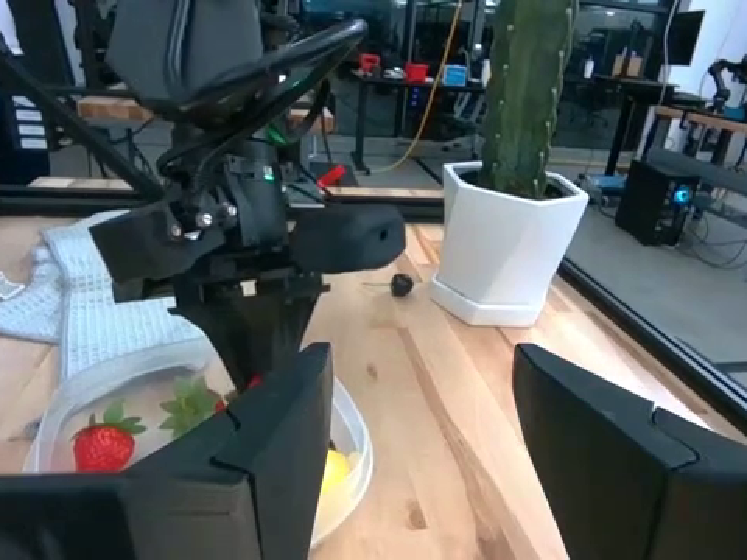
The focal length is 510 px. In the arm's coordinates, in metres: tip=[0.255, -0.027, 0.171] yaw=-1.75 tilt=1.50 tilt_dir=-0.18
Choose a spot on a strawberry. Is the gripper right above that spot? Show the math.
Strawberry: pixel (105, 441)
Going straight down, the gripper lands: below the image
Offset right in the image ≈ -0.157 m
Offset up in the image ≈ 0.126 m
Image right, in the arm's axes = (cos(yaw), sin(yaw)) = (cos(-1.75), sin(-1.75)) = (-0.178, -0.984)
Image up, in the arm's axes = (-sin(yaw), cos(yaw)) = (0.984, -0.178)
Move = offset right · image right + offset up · image up = -0.157 · (-0.178, -0.984) + 0.126 · (0.984, -0.178) = (0.152, 0.132) m
Target = tip + move = (0.255, -0.027) + (0.152, 0.132) = (0.407, 0.105) m
Distance to move = √(0.152² + 0.132²) = 0.201 m
Lined up (within 0.02 m)? 0.201 ≥ 0.02, so no
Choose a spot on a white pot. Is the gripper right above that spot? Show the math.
White pot: pixel (509, 232)
Going straight down, the gripper lands: below the image
Offset right in the image ≈ 0.102 m
Offset up in the image ≈ 0.328 m
Image right, in the arm's axes = (cos(yaw), sin(yaw)) = (cos(-1.75), sin(-1.75)) = (-0.178, -0.984)
Image up, in the arm's axes = (-sin(yaw), cos(yaw)) = (0.984, -0.178)
Move = offset right · image right + offset up · image up = 0.102 · (-0.178, -0.984) + 0.328 · (0.984, -0.178) = (0.305, -0.159) m
Target = tip + move = (0.255, -0.027) + (0.305, -0.159) = (0.560, -0.186) m
Distance to move = √(0.305² + (-0.159)²) = 0.344 m
Lined up (within 0.02 m)? 0.344 ≥ 0.02, so no
